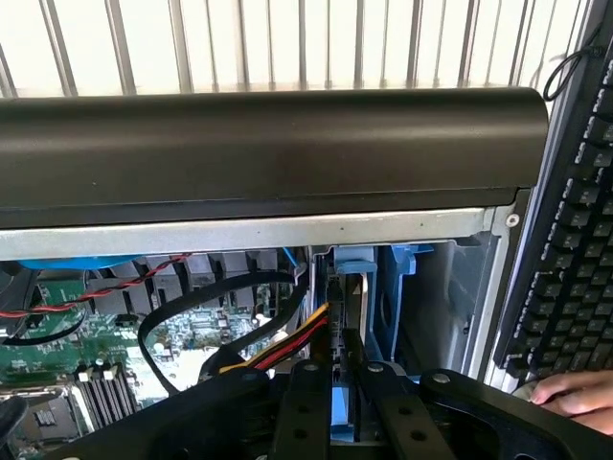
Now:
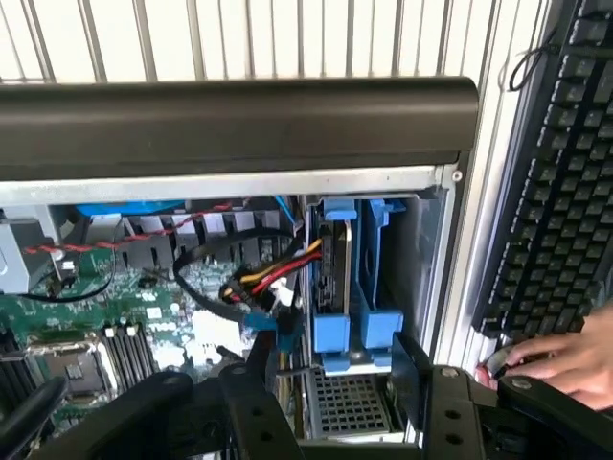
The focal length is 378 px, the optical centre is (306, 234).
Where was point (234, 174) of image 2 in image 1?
[214, 222]
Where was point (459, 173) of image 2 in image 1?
[515, 217]
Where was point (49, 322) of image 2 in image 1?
[14, 364]
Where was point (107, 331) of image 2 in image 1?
[81, 375]
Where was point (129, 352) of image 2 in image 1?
[108, 395]
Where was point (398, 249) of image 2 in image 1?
[420, 292]
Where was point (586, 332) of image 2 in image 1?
out of view
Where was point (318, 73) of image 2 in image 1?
[322, 81]
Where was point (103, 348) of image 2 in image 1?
[78, 391]
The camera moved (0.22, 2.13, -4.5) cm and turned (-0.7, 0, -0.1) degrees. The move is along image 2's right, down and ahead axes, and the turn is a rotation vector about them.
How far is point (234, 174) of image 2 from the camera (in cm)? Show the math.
Match in image 1: (214, 222)
Lens distortion: small
Corrected for the turn = (214, 222) rotated by (0.7, 0, 0.1) degrees = (214, 217)
Disparity in y = 217 − 174 = 43 px
Pixels from centre = 217 − 234 = -17 px
Depth = (focal length × move down − pixels from centre × move ahead) / disparity = (378 × 2.13 − (-17) × (-4.5)) / 43 = (805.14 − 76.5) / 43 = 728.64 / 43 = 16.9 cm
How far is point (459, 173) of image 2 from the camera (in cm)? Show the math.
Match in image 1: (515, 217)
Lens distortion: small
Corrected for the turn = (515, 217) rotated by (0.7, 0, 0.1) degrees = (515, 213)
Disparity in x = 515 − 459 = 56 px
Pixels from centre = 515 − 306 = 209 px
Depth = (focal length × move right − pixels from centre × move ahead) / disparity = (378 × 0.22 − 209 × (-4.5)) / 56 = (83.16 − (-940.5)) / 56 = 1023.66 / 56 = 18.3 cm
